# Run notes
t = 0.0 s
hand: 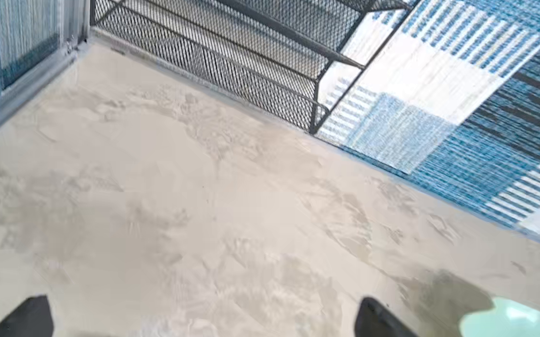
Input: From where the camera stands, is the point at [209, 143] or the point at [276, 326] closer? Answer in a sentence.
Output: The point at [276, 326] is the nearer one.
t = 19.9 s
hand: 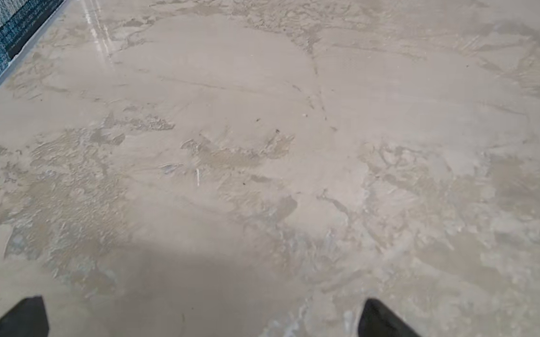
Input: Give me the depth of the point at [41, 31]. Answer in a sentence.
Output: Its depth is about 276 millimeters.
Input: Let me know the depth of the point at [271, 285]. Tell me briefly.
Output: Somewhere near 176 millimeters.
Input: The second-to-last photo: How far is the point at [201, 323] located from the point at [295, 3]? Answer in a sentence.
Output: I'd say 405 millimeters.
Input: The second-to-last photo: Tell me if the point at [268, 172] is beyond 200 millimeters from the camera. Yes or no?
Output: Yes.
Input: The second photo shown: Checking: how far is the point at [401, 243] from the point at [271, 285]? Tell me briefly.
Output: Roughly 74 millimeters in a straight line.
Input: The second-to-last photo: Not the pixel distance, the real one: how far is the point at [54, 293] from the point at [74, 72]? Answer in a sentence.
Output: That's roughly 298 millimeters.
